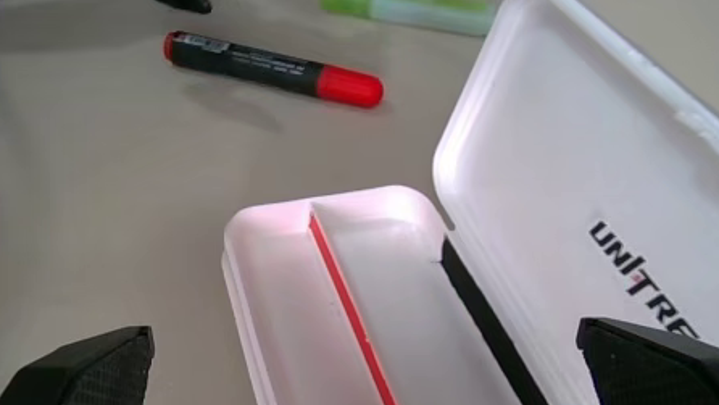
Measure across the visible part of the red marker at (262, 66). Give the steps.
True size ≈ 12.6 cm
Endpoints: (165, 45), (382, 94)
Apparent size = sqrt((382 - 165)^2 + (94 - 45)^2) = 222 px
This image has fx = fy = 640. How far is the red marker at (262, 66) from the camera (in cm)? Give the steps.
Distance from the camera = focal length * true size / apparent size = 640 * 12.6 / 222 = 36.3 cm
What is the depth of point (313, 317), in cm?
25.1
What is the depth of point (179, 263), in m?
0.27
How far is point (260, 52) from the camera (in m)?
0.36
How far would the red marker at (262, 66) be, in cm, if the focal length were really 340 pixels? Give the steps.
Distance from the camera = focal length * true size / apparent size = 340 * 12.6 / 222 = 19.3 cm
